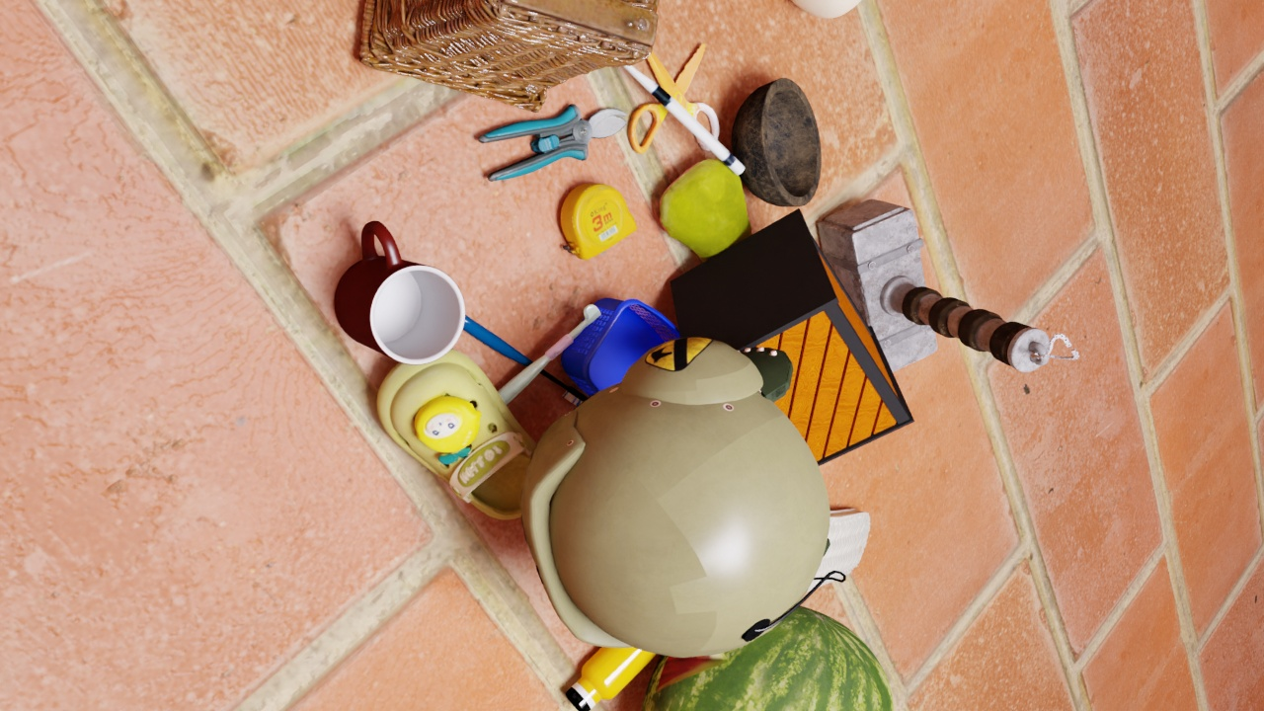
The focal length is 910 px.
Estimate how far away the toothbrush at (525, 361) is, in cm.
79.4
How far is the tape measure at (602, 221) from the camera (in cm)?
80.1
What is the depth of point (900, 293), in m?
0.842
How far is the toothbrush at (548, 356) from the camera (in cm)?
78.5
